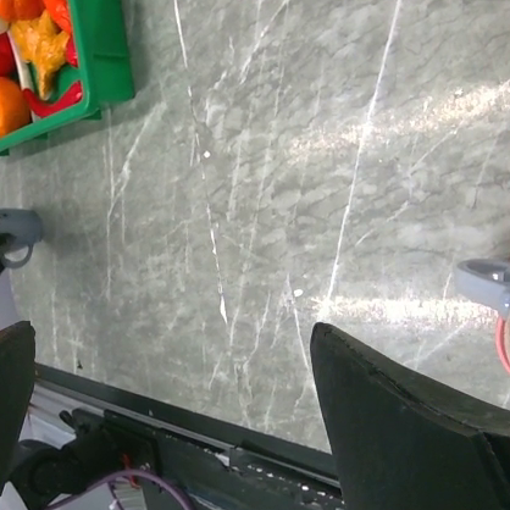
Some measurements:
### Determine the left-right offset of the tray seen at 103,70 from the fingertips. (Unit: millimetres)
Roughly 76 millimetres to the left for the tray seen at 103,70.

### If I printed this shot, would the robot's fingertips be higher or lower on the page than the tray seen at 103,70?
The robot's fingertips are lower in the shot.

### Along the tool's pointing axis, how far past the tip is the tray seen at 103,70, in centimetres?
The tray seen at 103,70: 33.8 centimetres.

